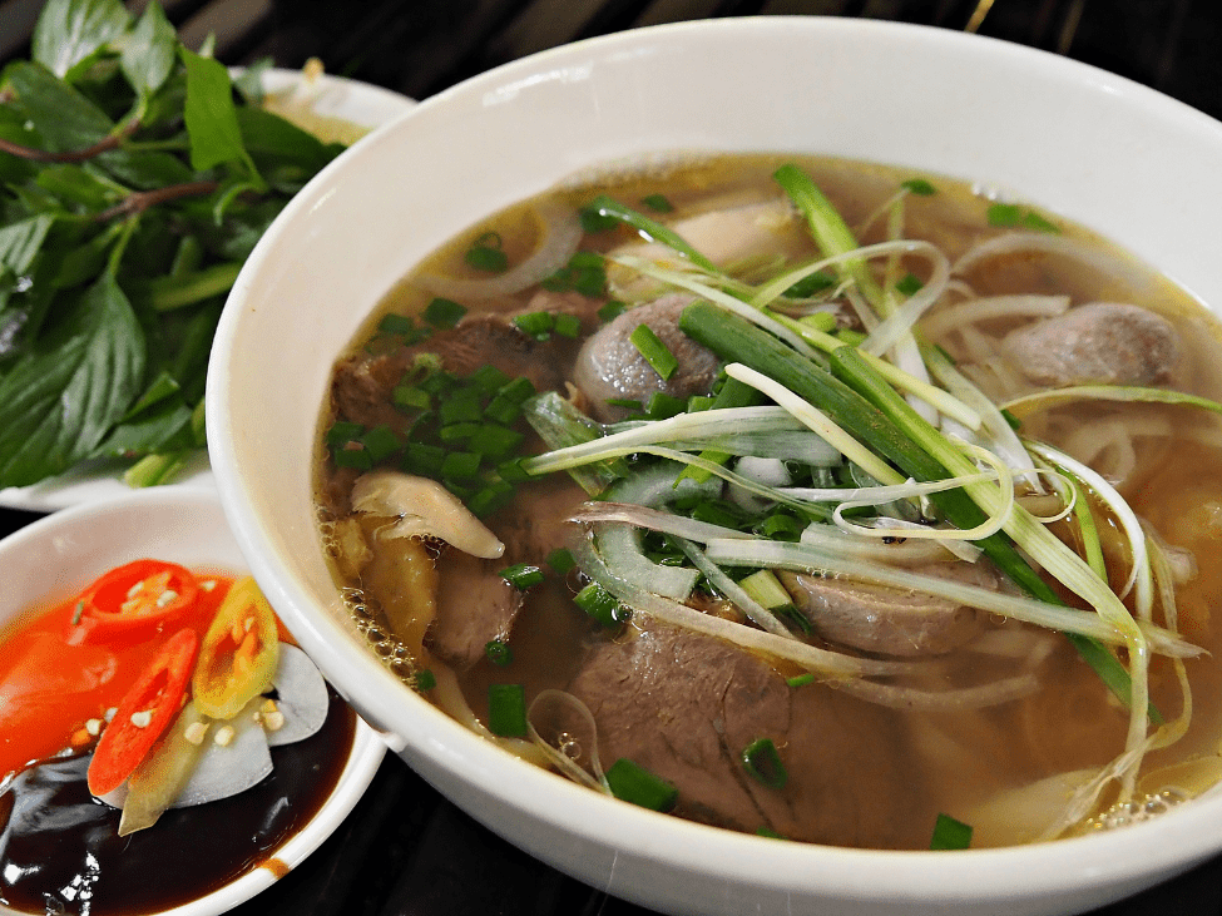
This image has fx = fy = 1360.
**How far back from the lens is the sliced beef at (732, 712)?**
8.0 in.

**Which is closer to the camera if you compare the red chili slice at (143, 713) and the chopped green onion at (646, 228)?**
The red chili slice.

**What distance is the sliced white onion at (527, 270) from the camera at?**
10.6 in.

**What is the distance between the camera and the yellow chili slice at (236, 653)?**
9.6 in.

**From the camera, how far is point (321, 223)?**
9.1 in.

**Answer this for the image: point (1139, 137) closer to the camera than point (730, 663)? Reply YES or NO.**
NO.

**Judging from the image, how far is the red chili slice at (143, 713) from the yellow chili slice at (236, 653)?**
0.8 in.

